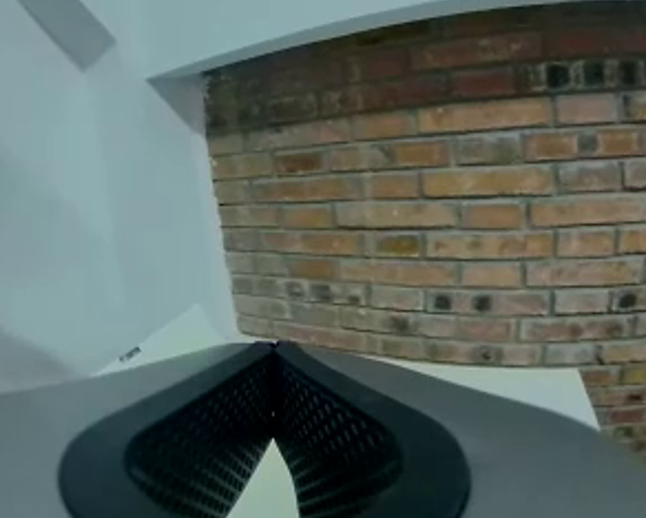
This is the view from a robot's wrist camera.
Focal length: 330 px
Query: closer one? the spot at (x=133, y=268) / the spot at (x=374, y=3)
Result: the spot at (x=374, y=3)
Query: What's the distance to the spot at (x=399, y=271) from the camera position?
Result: about 67.9 centimetres
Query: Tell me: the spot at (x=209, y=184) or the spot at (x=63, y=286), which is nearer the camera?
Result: the spot at (x=63, y=286)
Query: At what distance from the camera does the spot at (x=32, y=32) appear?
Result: about 40.6 centimetres
